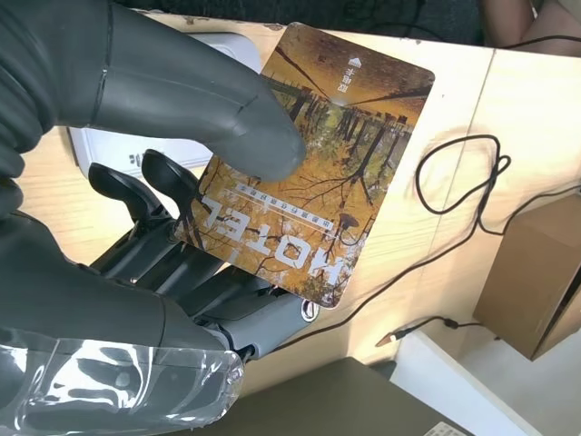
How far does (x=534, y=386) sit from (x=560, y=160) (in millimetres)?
458

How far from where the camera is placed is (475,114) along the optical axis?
0.427 meters

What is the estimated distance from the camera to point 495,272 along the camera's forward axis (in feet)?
2.126

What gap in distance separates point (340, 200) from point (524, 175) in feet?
1.720

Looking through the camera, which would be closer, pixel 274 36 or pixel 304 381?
pixel 274 36

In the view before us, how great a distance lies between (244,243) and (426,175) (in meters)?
0.355

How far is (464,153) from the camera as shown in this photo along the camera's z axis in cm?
45.3

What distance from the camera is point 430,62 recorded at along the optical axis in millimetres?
360

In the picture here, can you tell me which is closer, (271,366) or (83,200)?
(83,200)

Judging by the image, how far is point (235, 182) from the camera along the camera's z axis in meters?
0.131

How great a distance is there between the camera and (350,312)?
50.4cm

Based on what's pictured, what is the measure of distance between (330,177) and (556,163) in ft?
1.940

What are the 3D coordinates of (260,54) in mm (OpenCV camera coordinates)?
(-22, -120, 286)

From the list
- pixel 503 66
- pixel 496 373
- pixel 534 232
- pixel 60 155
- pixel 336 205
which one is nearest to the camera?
pixel 336 205

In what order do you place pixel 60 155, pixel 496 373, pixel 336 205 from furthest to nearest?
pixel 496 373 → pixel 60 155 → pixel 336 205

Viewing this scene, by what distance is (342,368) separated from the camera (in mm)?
518

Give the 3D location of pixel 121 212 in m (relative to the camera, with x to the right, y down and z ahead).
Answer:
(-0.125, -0.004, 0.288)

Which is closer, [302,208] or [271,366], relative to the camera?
[302,208]

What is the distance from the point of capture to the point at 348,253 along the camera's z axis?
12.7 cm

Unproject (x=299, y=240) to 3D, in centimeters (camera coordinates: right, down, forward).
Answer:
(0.3, 0.7, 12.8)

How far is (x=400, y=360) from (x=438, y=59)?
1.474ft

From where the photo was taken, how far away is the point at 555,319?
0.590m

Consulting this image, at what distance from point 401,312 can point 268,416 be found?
249mm
